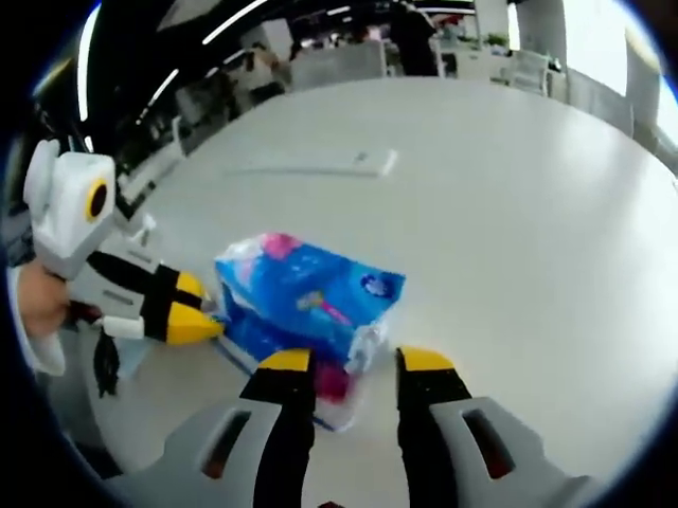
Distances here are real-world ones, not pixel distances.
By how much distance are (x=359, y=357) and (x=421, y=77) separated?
777mm

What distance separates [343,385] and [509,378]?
0.100m

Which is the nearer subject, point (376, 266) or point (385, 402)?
point (385, 402)

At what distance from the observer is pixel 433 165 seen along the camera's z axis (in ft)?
0.741

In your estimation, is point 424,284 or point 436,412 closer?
point 436,412

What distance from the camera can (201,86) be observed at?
2.731 m

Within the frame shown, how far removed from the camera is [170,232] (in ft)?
0.931

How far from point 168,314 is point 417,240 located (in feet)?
0.626

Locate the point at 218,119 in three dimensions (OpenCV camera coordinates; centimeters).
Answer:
(-266.9, -258.3, 338.3)

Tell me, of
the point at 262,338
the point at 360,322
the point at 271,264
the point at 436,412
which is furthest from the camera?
the point at 271,264

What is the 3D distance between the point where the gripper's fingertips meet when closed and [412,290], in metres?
0.044

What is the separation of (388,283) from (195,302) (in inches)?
5.87

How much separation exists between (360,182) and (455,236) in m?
0.115

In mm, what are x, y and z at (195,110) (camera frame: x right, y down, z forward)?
(-3096, -2717, 3013)

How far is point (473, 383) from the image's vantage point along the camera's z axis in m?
0.098

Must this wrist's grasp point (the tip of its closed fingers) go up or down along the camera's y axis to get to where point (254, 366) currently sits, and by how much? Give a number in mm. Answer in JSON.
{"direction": "down", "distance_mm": 26}

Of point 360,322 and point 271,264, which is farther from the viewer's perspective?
point 271,264

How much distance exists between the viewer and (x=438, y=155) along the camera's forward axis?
23.7cm

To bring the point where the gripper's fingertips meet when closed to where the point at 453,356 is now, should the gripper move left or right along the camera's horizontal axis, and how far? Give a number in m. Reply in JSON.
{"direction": "right", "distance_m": 0.049}

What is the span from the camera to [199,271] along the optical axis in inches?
8.09

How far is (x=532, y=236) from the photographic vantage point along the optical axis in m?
0.144

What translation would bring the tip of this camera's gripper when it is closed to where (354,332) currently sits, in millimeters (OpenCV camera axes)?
(-10, -17, -31)

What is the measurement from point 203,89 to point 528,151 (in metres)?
4.976

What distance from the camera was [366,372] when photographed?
0.119 metres

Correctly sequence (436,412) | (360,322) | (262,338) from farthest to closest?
(262,338), (360,322), (436,412)

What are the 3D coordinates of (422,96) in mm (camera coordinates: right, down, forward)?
(156, -333, 398)

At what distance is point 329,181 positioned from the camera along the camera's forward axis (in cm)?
24.5
